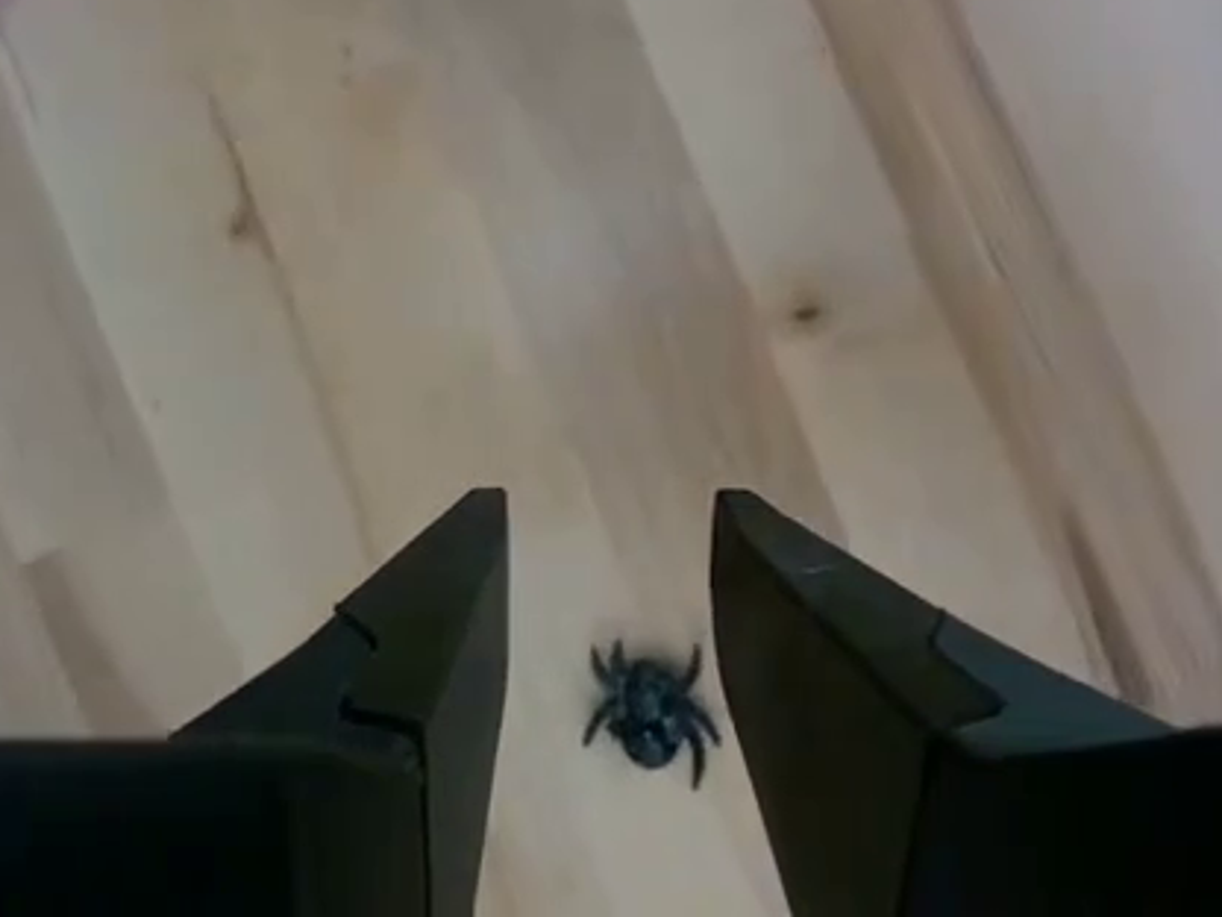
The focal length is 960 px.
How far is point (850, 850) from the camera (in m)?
0.072
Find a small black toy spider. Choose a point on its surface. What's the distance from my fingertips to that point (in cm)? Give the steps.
Where the fingertips would meet: at (631, 548), depth ~ 10.9 cm
Small black toy spider: at (650, 712), depth ~ 19.6 cm
Ahead = object depth - fingertip depth = 19.6 - 10.9 = 8.7 cm
Right of the fingertips ~ 1.2 cm
Down from the fingertips ~ 4.8 cm
Straight-line distance = sqrt(ahead**2 + right**2 + down**2) = sqrt(8.7**2 + 1.2**2 + 4.8**2) = 10.0 cm
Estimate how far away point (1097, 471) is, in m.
0.177
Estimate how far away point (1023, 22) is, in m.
0.172
